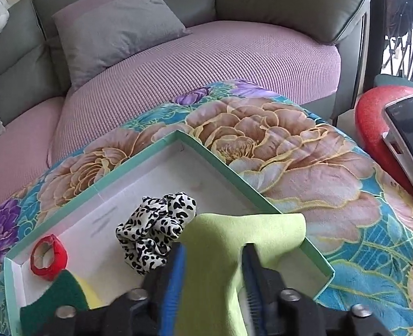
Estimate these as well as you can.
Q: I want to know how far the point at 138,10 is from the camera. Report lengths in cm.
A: Around 65.6 centimeters
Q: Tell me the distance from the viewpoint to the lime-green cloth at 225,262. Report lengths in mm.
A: Around 119 millimeters
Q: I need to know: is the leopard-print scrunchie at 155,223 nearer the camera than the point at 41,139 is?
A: Yes
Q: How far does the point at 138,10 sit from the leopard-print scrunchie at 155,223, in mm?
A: Around 760 millimeters
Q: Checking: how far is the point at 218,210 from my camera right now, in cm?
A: Around 22.8 centimeters
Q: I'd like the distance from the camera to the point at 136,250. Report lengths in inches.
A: Around 7.7 inches
